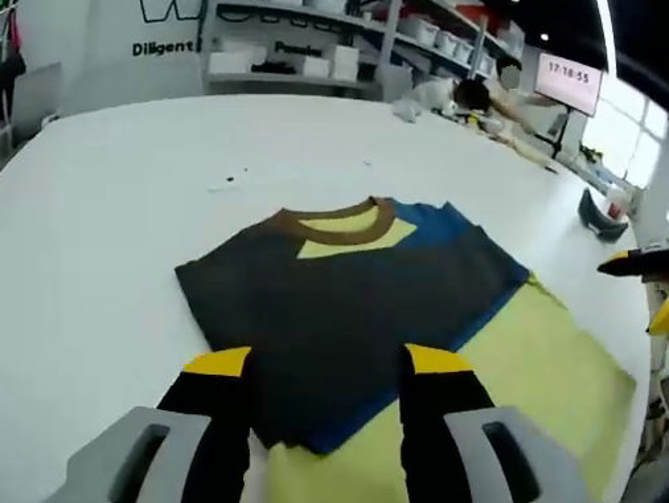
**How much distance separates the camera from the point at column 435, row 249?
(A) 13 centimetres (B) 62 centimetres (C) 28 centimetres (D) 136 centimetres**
C

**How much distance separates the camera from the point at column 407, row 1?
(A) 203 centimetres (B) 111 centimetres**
A

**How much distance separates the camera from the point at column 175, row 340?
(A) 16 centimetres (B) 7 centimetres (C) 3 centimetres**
A

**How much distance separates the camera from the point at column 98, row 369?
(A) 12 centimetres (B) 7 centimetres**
A

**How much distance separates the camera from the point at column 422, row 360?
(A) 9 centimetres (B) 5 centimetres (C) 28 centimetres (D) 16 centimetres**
A

